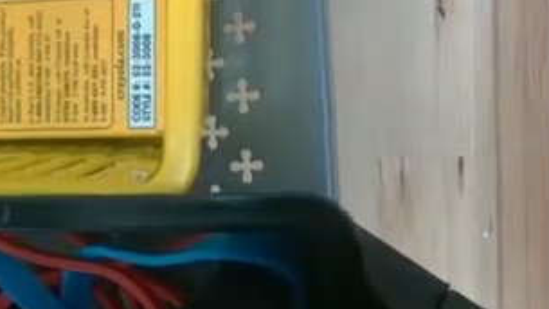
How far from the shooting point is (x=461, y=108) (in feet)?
0.899

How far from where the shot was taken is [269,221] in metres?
0.093

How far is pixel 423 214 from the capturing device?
277mm

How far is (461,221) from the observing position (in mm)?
275

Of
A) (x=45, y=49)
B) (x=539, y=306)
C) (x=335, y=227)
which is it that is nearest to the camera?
(x=335, y=227)

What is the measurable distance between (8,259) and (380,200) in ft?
0.610

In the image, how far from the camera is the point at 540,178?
0.882 feet

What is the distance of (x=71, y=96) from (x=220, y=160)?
1.42 inches

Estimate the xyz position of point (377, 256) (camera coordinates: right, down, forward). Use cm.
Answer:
(1.5, 1.5, 8.7)

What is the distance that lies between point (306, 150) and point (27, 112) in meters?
0.062

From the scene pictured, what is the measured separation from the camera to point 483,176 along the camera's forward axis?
27.3 centimetres

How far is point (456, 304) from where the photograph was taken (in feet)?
0.237

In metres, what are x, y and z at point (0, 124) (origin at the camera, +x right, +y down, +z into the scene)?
(-0.060, -0.006, 0.125)

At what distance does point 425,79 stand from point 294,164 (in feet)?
0.534

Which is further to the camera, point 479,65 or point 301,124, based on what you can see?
point 479,65

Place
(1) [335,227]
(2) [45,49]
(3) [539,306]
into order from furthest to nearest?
(3) [539,306], (2) [45,49], (1) [335,227]

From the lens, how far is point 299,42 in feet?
0.434

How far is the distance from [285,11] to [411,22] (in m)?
0.160

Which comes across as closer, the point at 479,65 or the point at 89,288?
the point at 89,288

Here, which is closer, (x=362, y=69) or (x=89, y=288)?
(x=89, y=288)

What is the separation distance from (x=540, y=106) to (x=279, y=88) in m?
0.181

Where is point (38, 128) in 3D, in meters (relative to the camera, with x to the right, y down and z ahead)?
(-0.051, -0.006, 0.124)

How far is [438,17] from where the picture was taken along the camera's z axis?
275 millimetres
